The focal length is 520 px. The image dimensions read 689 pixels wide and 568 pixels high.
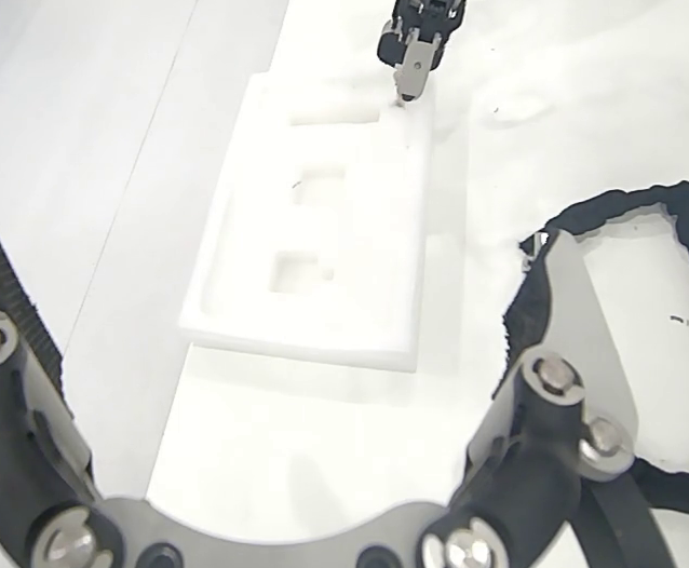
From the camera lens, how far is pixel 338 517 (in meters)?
0.396

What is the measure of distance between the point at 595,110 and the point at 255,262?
34.5cm

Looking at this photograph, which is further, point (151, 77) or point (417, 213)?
point (151, 77)

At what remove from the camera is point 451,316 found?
0.440 m

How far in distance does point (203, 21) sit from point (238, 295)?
1.536 metres

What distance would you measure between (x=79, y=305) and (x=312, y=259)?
1033 mm

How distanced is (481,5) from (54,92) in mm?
1652

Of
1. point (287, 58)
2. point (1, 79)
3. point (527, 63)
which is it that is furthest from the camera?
point (1, 79)

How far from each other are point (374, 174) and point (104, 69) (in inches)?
62.65

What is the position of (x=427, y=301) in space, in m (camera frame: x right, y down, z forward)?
(0.068, 0.014, 0.451)

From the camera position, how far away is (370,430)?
41.6cm

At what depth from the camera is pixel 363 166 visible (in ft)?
1.575

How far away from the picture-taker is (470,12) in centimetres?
57.6

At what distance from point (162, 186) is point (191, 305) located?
102.2 centimetres

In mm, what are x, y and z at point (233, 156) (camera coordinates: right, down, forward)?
(-113, -131, 515)

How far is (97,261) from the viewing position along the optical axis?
1.301 m

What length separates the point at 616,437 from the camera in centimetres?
8.7

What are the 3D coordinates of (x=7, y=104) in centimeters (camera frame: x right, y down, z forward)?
(-125.5, -65.7, 170.1)

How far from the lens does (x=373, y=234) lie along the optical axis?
1.467ft

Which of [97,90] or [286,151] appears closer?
[286,151]

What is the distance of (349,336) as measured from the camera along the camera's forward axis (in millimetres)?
411

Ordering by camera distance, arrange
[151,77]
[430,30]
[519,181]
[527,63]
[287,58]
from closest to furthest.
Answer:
[430,30] → [519,181] → [527,63] → [287,58] → [151,77]

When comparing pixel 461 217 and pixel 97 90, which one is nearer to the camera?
pixel 461 217
